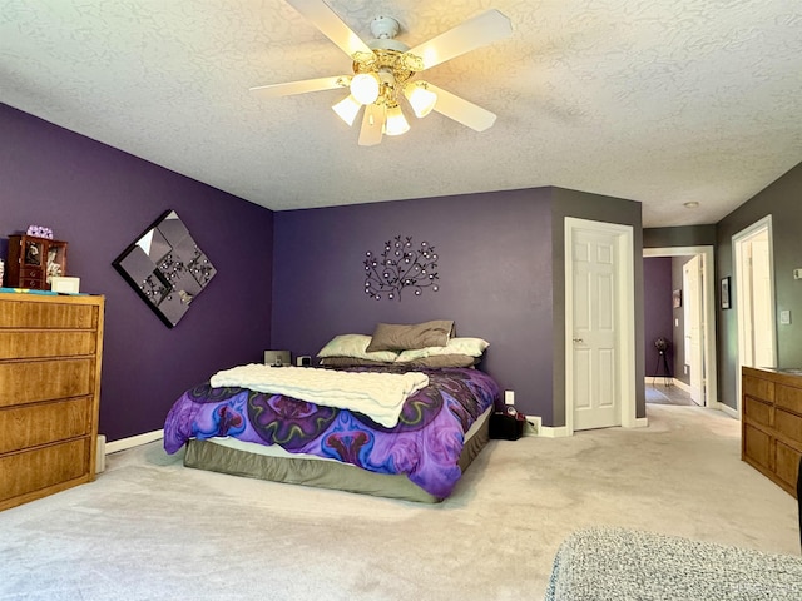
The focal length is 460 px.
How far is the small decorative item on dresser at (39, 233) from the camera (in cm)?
292.4
